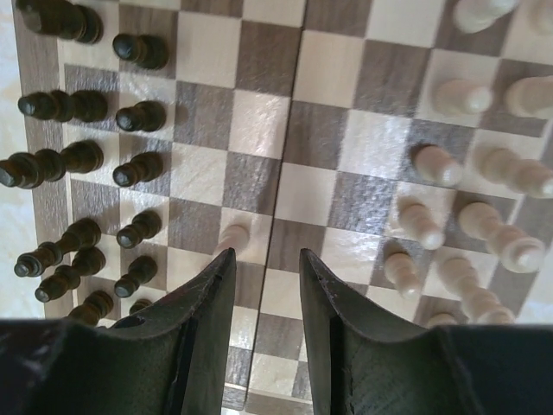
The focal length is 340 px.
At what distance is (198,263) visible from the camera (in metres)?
0.198

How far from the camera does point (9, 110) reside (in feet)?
0.683

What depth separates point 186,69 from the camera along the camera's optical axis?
164 mm

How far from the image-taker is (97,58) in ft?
0.550

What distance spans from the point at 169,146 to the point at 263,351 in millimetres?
136

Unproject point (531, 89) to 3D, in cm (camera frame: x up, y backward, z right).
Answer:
(4.9, -13.7, 10.5)

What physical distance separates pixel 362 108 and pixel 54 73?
15.7 cm

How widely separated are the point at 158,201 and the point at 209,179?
0.033 meters

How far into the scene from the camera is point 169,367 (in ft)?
0.180

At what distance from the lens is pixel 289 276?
19.3 cm

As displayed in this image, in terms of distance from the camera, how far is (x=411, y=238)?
17.9 cm

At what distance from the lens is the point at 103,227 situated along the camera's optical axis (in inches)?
7.82

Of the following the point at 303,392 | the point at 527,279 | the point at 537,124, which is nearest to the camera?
the point at 537,124

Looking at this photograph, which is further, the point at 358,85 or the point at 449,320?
the point at 449,320

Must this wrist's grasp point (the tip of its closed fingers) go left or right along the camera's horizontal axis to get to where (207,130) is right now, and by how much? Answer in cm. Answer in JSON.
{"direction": "left", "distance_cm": 3.1}

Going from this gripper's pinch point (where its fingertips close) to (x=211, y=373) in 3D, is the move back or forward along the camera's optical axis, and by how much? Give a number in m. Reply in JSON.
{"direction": "back", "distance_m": 0.061}

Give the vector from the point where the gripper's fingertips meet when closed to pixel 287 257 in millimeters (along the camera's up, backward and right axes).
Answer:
(-6, -41, 10)

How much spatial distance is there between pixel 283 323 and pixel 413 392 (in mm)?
171

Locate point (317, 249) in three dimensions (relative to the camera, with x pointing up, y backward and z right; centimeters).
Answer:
(-2.1, -18.6, 2.3)

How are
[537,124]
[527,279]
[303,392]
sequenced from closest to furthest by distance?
[537,124] < [527,279] < [303,392]

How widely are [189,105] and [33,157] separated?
72 mm

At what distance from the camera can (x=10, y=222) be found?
0.235m

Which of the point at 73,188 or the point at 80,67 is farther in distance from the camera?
the point at 73,188

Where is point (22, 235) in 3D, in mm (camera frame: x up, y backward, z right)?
(-18, -237, -180)

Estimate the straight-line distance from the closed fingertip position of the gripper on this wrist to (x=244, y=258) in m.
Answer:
0.047

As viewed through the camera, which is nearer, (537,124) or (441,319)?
(537,124)

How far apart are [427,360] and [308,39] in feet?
0.492
